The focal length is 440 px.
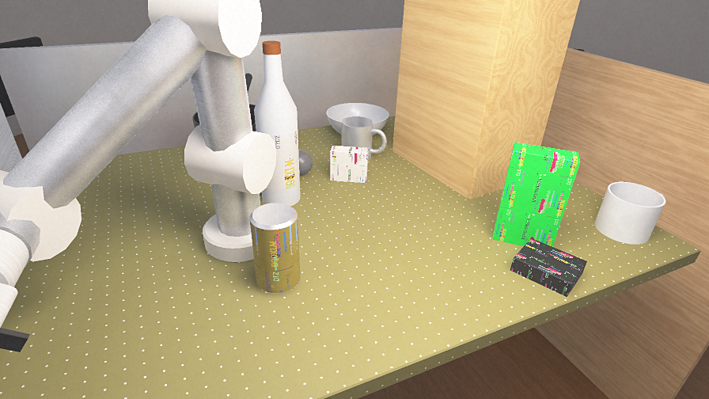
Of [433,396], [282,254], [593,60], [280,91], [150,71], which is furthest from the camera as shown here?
[433,396]

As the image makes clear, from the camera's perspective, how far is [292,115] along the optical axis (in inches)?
30.50

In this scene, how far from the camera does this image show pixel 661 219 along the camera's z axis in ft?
3.528

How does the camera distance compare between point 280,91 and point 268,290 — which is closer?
point 268,290

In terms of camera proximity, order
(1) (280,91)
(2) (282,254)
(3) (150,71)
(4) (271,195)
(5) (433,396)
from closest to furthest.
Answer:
(3) (150,71) < (2) (282,254) < (1) (280,91) < (4) (271,195) < (5) (433,396)

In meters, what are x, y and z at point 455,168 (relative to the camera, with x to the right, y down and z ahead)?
(0.211, -0.065, 0.913)

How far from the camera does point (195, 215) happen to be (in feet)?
2.687

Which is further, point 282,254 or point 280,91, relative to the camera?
point 280,91

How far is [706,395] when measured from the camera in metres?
1.341

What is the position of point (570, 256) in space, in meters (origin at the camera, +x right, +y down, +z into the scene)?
(0.346, 0.091, 0.702)

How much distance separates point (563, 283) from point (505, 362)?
887mm

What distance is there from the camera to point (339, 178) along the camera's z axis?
0.947 meters

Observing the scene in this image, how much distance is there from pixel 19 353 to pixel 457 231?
0.670 m

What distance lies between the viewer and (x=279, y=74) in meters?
0.748

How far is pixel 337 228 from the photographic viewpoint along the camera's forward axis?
0.797 meters

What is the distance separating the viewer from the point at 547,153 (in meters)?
0.689

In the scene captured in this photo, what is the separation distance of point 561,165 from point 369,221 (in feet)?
1.109

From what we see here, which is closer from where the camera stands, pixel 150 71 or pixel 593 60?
pixel 150 71

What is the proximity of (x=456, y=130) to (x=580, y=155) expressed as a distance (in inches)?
22.57

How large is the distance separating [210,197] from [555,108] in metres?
1.013

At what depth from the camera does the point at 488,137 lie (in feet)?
2.757

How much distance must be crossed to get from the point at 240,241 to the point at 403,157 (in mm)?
502

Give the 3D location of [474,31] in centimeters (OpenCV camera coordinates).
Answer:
(21.4, -30.0, 78.1)
